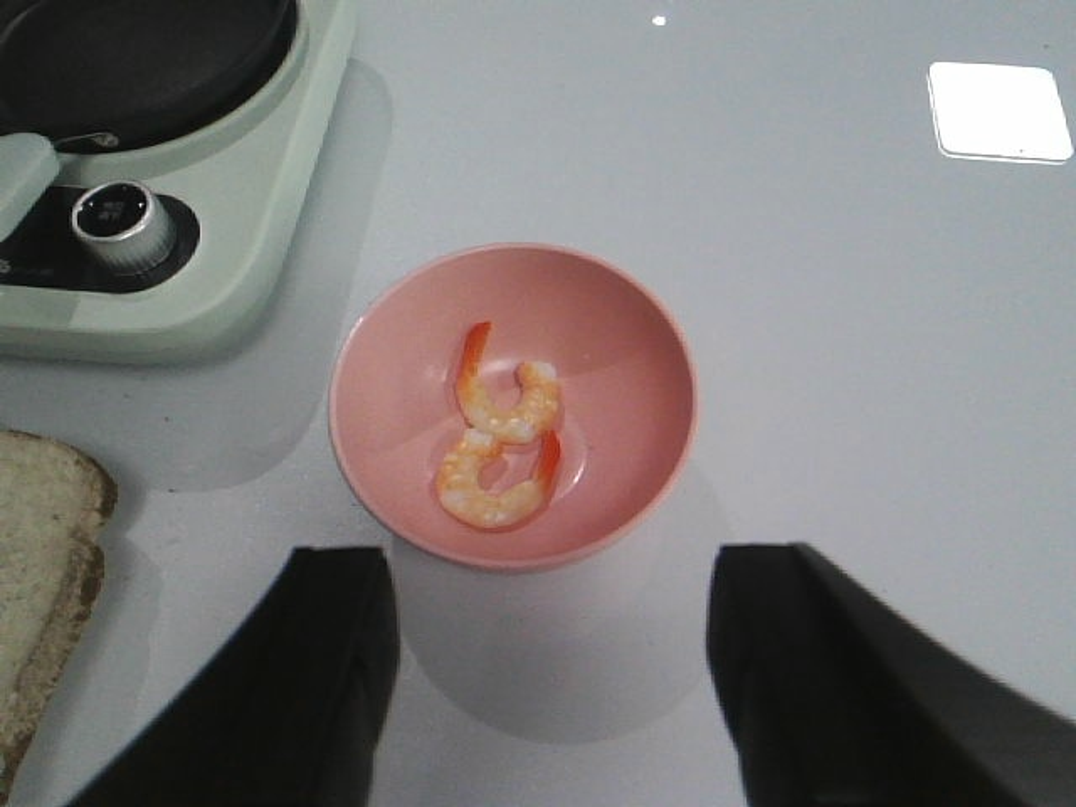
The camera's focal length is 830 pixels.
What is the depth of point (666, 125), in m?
0.454
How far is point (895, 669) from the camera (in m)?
0.081
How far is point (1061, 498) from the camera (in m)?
0.344
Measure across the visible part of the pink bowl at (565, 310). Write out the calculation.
Physical size ≈ 13.3 cm
Edges: (330, 406), (695, 406)
Size in pixels = 695 - 330 = 365 px
